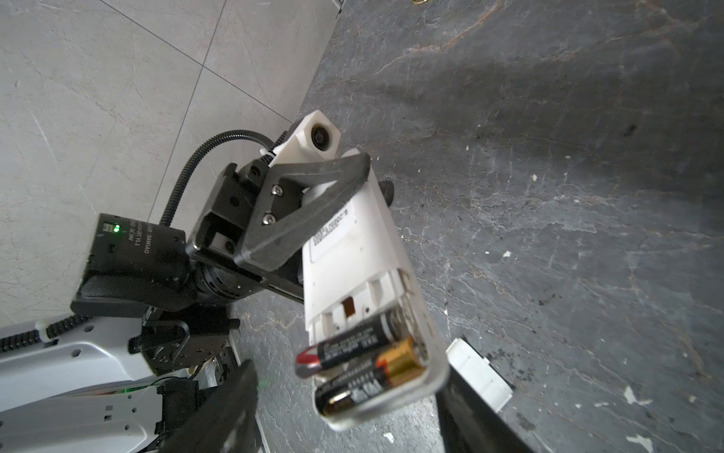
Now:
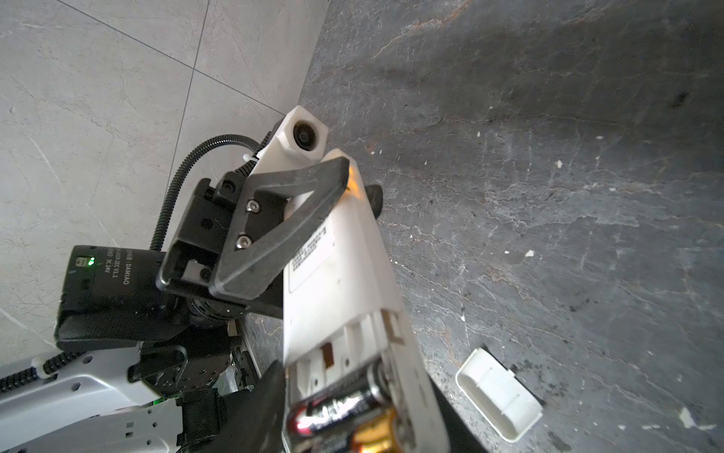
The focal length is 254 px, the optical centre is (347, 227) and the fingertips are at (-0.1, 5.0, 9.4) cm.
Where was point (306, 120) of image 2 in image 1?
[322, 124]
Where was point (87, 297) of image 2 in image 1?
[111, 260]
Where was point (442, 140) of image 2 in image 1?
[434, 152]
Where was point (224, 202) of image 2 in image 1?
[250, 185]
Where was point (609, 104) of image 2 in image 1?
[576, 129]
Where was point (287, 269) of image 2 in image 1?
[307, 245]
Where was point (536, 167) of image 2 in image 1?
[515, 179]
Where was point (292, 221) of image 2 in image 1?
[317, 203]
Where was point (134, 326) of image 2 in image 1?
[149, 293]
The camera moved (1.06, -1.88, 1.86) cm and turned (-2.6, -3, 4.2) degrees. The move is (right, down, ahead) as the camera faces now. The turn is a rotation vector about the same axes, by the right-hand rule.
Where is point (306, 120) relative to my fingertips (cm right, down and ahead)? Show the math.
In image 1: (322, 124)
Lens distortion: small, but non-square pixels can throw off triangulation
Estimated depth: about 19.2 cm
Right of the camera: about -3.1 cm
Down from the camera: about -7.5 cm
From the fingertips = (right, down, depth) - fingertips = (-3.1, -7.5, 19.2) - (-0.1, 5.0, 9.4) = (-3.0, -12.5, 9.8) cm
Between the fingers? no
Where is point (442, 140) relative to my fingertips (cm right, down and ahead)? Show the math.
In image 1: (434, 152)
Lens distortion: small
With the camera's turn undone = (434, 152) rotated by (2.6, 3, -4.2) degrees = (444, 131)
Shift in y = 131 - 140 = -9 px, too small to triangulate
Estimated depth: about 27.6 cm
Right of the camera: about 10.4 cm
Down from the camera: about -8.8 cm
From the fingertips = (right, down, depth) - fingertips = (10.4, -8.8, 27.6) - (-0.1, 5.0, 9.4) = (10.5, -13.8, 18.2) cm
Between the fingers? no
